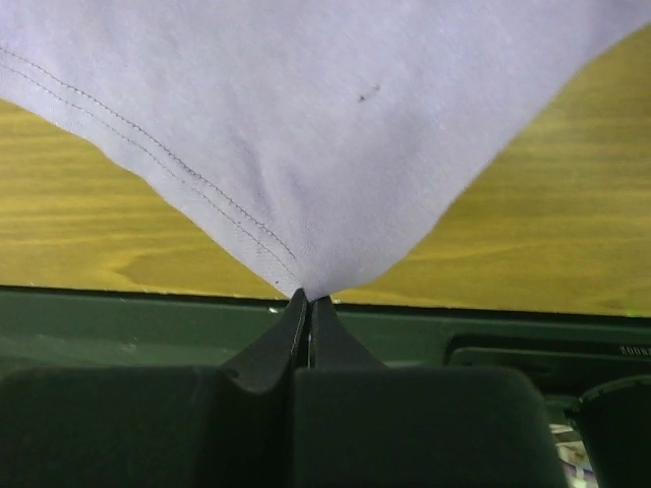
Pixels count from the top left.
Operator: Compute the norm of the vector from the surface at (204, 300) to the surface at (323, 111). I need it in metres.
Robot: 0.127 metres.
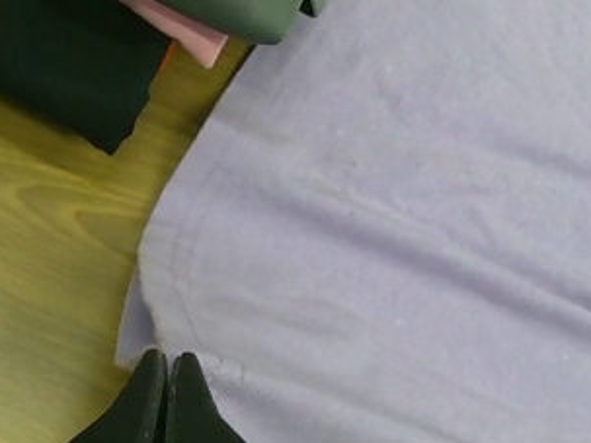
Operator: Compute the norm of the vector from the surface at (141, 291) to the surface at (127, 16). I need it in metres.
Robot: 0.102 metres.
